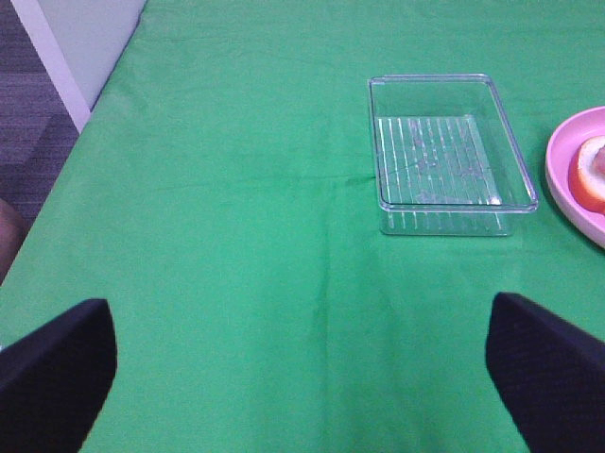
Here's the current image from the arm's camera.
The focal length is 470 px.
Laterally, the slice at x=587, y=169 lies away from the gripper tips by 0.28 m right.
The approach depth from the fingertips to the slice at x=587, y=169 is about 0.33 m.
